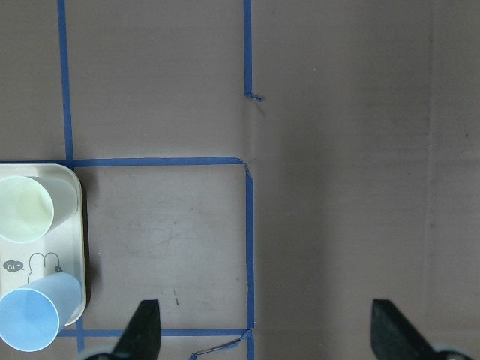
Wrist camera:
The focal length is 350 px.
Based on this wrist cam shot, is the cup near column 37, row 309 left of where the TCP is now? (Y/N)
Y

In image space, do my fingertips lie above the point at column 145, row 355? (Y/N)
Y

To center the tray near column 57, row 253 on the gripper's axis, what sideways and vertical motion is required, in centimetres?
left by 27.1, down by 7.8

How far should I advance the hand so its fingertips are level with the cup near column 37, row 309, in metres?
0.284

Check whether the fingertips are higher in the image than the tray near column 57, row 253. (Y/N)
N

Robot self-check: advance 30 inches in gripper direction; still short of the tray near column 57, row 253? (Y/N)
N

